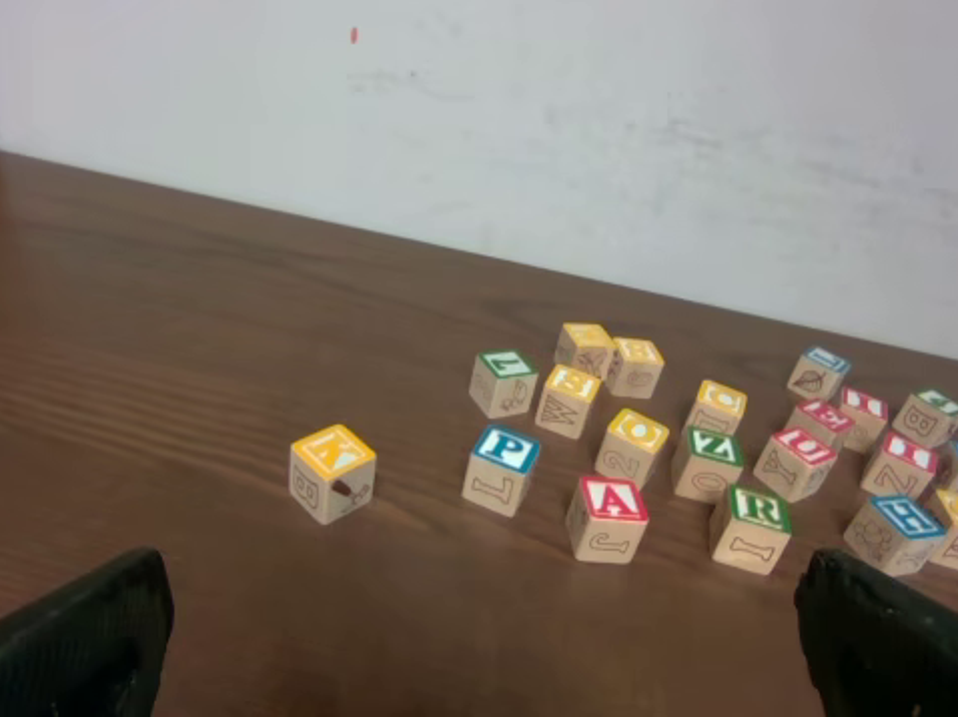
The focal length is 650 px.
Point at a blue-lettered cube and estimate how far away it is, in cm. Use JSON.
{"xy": [504, 455], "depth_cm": 32.9}
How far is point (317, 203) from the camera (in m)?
0.626
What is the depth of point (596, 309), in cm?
56.2
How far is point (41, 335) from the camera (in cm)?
39.3
